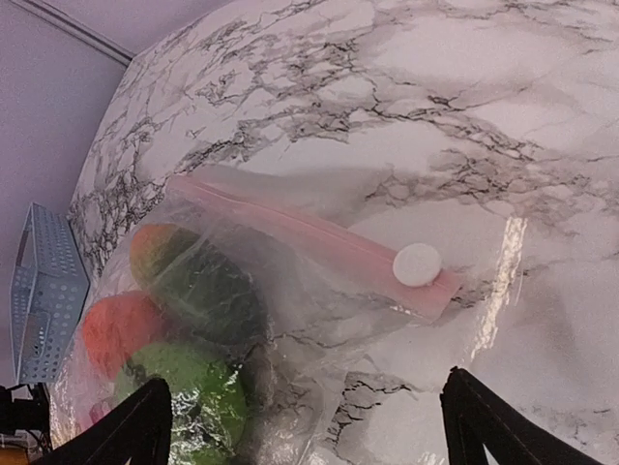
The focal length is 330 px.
Quick one: the fake food at pixel x=193, y=320 nearer the lens than the point at x=133, y=188? Answer yes or no. Answer: yes
Estimate how far from the lens the point at x=548, y=82 is. Answer: ~131mm
Find the depth of the point at x=291, y=439. Answer: ~165mm
Work out how far the point at x=293, y=258 is from the camera's viewpoint. Answer: ~200mm
Is the point at x=212, y=355 farther from the camera than the point at x=371, y=432, or is it the other way around? Answer: the point at x=212, y=355
What's the range from the camera to the point at x=312, y=46? Answer: ~245mm
